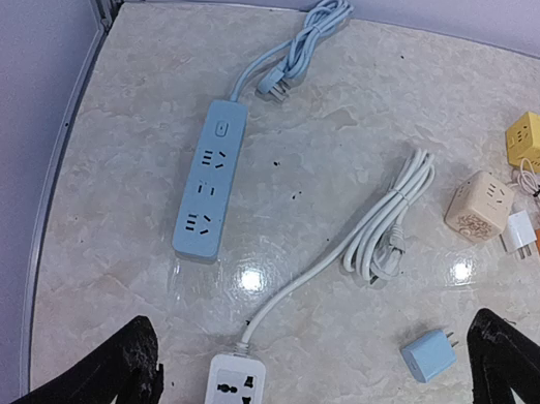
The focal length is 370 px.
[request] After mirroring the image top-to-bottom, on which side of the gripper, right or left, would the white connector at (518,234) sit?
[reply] right
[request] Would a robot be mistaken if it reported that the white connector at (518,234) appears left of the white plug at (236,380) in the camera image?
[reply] yes
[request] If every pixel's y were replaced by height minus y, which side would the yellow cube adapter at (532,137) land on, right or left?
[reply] right
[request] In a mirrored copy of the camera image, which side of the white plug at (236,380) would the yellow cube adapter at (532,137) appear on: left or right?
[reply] left
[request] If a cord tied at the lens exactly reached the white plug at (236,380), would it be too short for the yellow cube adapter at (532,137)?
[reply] yes
